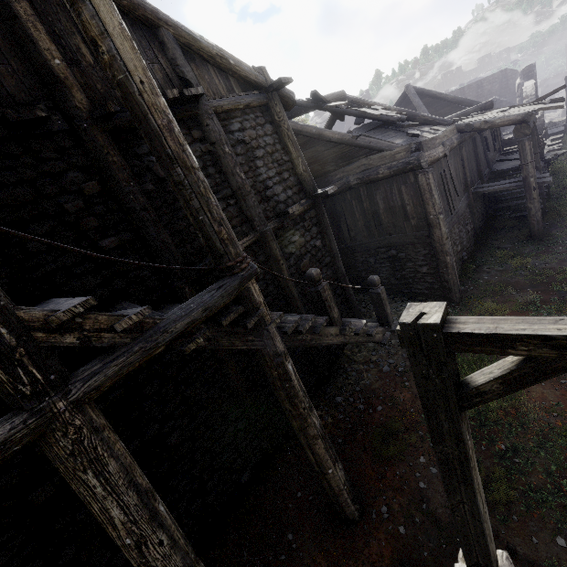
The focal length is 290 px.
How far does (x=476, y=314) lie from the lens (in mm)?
9379

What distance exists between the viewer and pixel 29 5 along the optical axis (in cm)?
418

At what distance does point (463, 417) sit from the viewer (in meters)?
2.49

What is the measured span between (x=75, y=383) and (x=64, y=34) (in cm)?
538

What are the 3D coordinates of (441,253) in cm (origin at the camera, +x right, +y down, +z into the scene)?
(528, -101, 980)

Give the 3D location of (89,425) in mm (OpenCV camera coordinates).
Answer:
(-1686, 1230, 2536)

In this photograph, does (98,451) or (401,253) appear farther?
(401,253)

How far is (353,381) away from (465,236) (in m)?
8.17

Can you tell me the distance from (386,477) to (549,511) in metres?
2.50

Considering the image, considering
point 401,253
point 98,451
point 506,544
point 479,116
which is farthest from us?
point 479,116

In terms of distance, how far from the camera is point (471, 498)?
9.11ft

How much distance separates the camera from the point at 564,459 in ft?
17.1

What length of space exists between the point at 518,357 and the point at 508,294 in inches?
384

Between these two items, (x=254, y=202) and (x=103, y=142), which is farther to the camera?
(x=254, y=202)

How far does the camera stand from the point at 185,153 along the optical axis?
133 inches

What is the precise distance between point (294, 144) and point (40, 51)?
5.40 metres

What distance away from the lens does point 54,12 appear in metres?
4.44

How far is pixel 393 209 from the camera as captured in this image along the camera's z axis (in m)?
10.3

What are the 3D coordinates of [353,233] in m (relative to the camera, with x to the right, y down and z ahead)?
(2.81, -2.02, 11.76)

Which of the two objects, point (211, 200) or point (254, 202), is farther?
point (254, 202)

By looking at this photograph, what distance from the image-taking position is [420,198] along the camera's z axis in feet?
31.6

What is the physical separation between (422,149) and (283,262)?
20.7ft

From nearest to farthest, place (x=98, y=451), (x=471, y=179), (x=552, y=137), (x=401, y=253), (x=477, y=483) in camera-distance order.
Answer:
(x=98, y=451) < (x=477, y=483) < (x=401, y=253) < (x=471, y=179) < (x=552, y=137)
